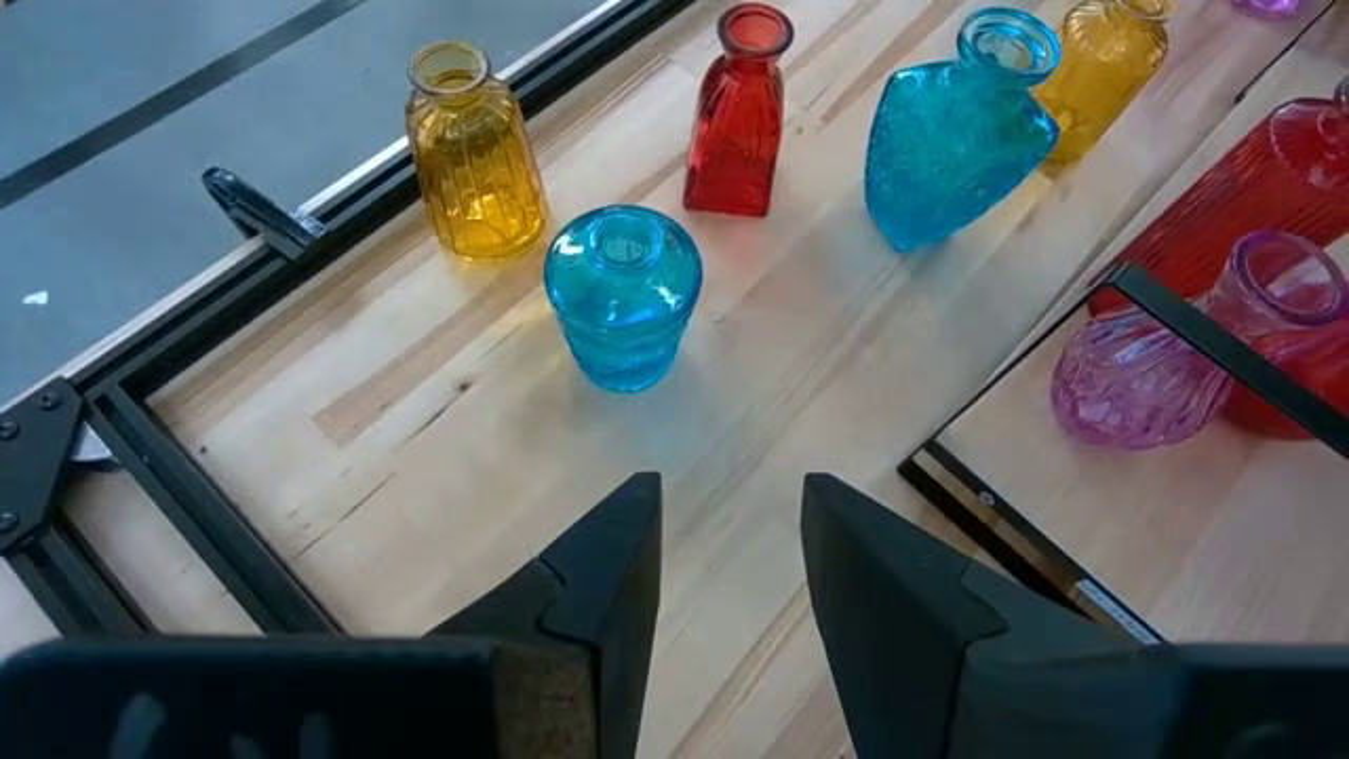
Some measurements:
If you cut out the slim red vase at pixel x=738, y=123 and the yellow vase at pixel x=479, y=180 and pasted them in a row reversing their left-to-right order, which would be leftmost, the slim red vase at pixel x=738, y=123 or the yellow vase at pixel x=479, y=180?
the slim red vase

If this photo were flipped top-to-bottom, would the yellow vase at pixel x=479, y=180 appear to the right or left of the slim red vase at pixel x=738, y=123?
left

